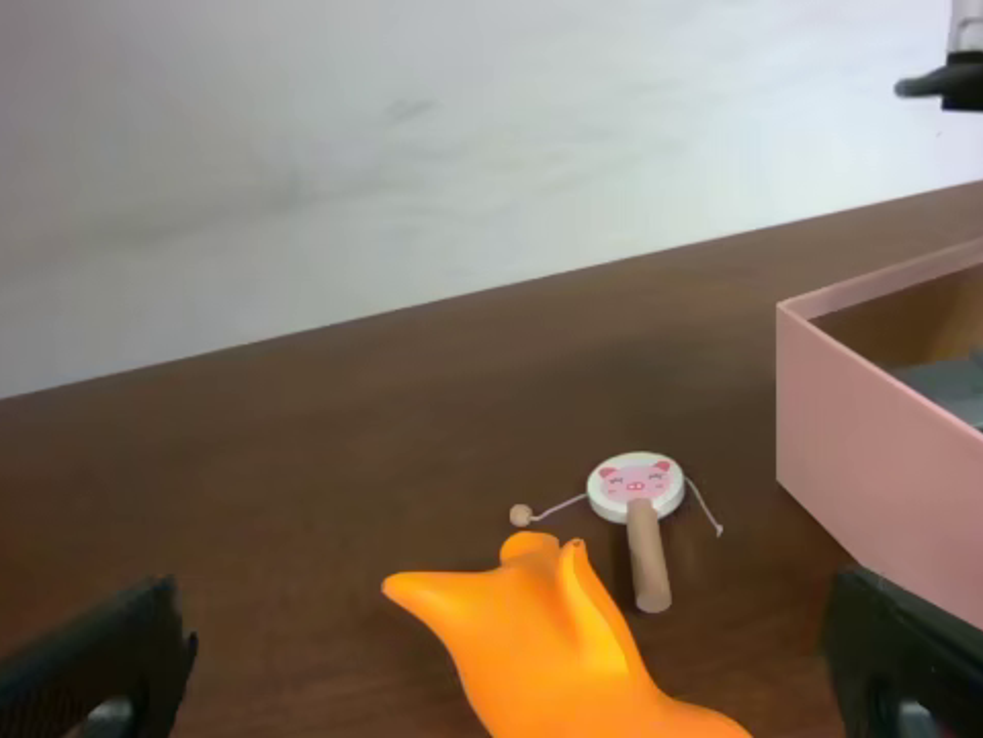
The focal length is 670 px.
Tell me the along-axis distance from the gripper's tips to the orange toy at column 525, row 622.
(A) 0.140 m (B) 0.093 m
B

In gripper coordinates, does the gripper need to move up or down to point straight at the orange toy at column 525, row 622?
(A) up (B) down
B

